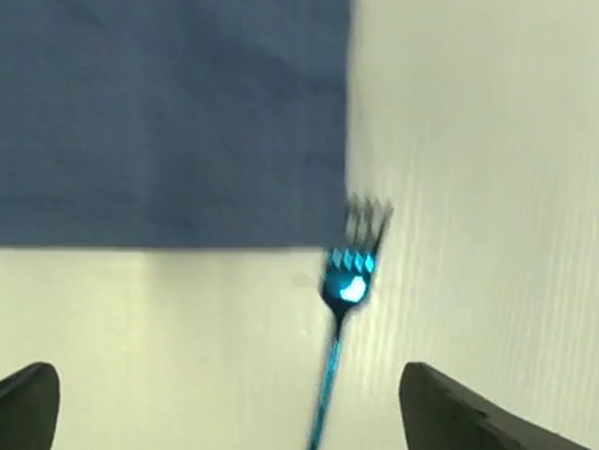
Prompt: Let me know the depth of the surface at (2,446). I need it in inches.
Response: 4in

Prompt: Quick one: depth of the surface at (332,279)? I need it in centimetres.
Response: 29cm

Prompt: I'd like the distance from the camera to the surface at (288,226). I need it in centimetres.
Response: 28cm

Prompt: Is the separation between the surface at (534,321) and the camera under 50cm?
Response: yes

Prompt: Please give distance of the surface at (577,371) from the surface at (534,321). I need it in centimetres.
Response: 4cm

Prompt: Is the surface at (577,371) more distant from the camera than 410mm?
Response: no

